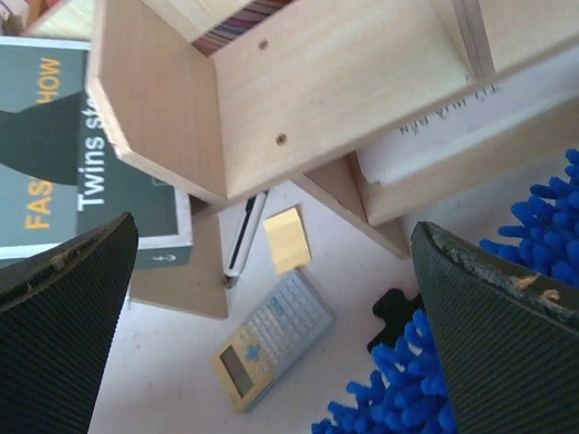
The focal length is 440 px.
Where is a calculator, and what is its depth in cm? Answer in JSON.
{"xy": [293, 316], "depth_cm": 50.8}
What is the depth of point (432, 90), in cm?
25.5
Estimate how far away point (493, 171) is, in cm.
34.3
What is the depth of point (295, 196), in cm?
59.3
